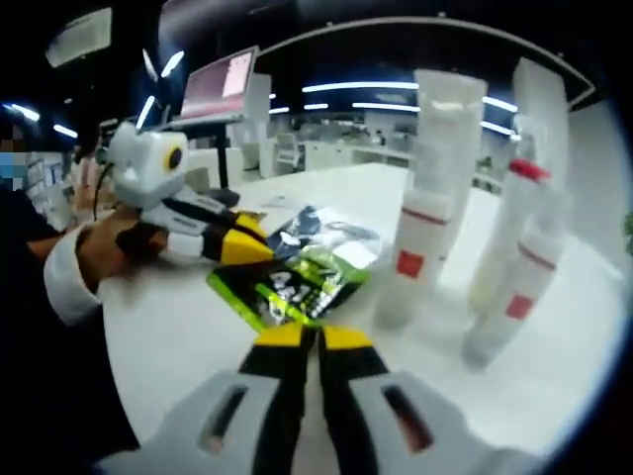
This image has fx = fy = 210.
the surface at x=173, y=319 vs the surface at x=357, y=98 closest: the surface at x=173, y=319
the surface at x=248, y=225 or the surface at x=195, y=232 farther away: the surface at x=248, y=225
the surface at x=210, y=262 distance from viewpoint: 0.20 m
